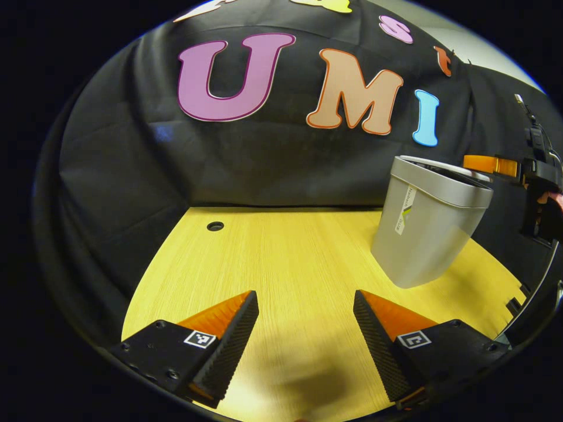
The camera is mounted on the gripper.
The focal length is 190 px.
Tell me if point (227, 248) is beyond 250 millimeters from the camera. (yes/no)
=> yes
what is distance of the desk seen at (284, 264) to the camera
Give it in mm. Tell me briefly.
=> The camera is separated from the desk seen at (284, 264) by 420 millimeters.
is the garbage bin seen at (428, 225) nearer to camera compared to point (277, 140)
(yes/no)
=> yes
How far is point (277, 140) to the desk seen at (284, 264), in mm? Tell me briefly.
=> Between point (277, 140) and the desk seen at (284, 264), the distance is 363 millimeters.
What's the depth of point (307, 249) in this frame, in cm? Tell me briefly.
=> The z-distance from the camera to point (307, 249) is 47.6 centimeters.
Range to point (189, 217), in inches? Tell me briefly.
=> The distance between the lens and point (189, 217) is 23.7 inches.
